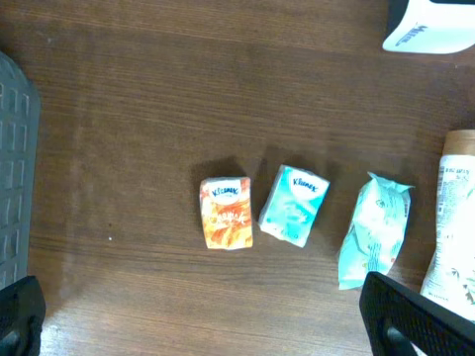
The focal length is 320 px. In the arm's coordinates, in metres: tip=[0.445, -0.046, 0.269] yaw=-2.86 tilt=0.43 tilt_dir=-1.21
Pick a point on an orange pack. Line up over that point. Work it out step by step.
Orange pack: at (225, 192)
Where the gripper would land: (213, 204)
Error right in the picture: about 0.013 m
Error up in the picture: about 0.013 m
Picture right, in the arm's axes = (cos(yaw), sin(yaw)) = (cos(-2.86), sin(-2.86)) = (-0.961, -0.278)
Picture up, in the arm's axes = (-sin(yaw), cos(yaw)) = (0.278, -0.961)
Move = error right * picture right + error up * picture up = 0.013 * (-0.961, -0.278) + 0.013 * (0.278, -0.961) = (-0.009, -0.016) m
Goal = tip + move = (0.445, -0.046) + (-0.009, -0.016) = (0.436, -0.062) m
Length of the move = sqrt((-0.009)^2 + (-0.016)^2) = 0.018 m
Lined up already (within 0.02 m)? 0.018 < 0.02, so yes
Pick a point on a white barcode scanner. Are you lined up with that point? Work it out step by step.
White barcode scanner: at (435, 26)
Where the gripper would land: (213, 204)
Error right in the picture: about 0.211 m
Error up in the picture: about 0.174 m
Picture right, in the arm's axes = (cos(yaw), sin(yaw)) = (cos(-2.86), sin(-2.86)) = (-0.961, -0.278)
Picture up, in the arm's axes = (-sin(yaw), cos(yaw)) = (0.278, -0.961)
Move = error right * picture right + error up * picture up = 0.211 * (-0.961, -0.278) + 0.174 * (0.278, -0.961) = (-0.154, -0.226) m
Goal = tip + move = (0.445, -0.046) + (-0.154, -0.226) = (0.291, -0.272) m
Length of the move = sqrt((-0.154)^2 + (-0.226)^2) = 0.273 m
Lined up (within 0.02 m)? 0.273 >= 0.02, so no
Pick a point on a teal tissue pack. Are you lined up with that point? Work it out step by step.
Teal tissue pack: at (299, 188)
Where the gripper would land: (213, 204)
Error right in the picture: about 0.090 m
Error up in the picture: about 0.018 m
Picture right, in the arm's axes = (cos(yaw), sin(yaw)) = (cos(-2.86), sin(-2.86)) = (-0.961, -0.278)
Picture up, in the arm's axes = (-sin(yaw), cos(yaw)) = (0.278, -0.961)
Move = error right * picture right + error up * picture up = 0.090 * (-0.961, -0.278) + 0.018 * (0.278, -0.961) = (-0.081, -0.042) m
Goal = tip + move = (0.445, -0.046) + (-0.081, -0.042) = (0.364, -0.088) m
Length of the move = sqrt((-0.081)^2 + (-0.042)^2) = 0.091 m
Lined up (within 0.02 m)? 0.091 >= 0.02, so no
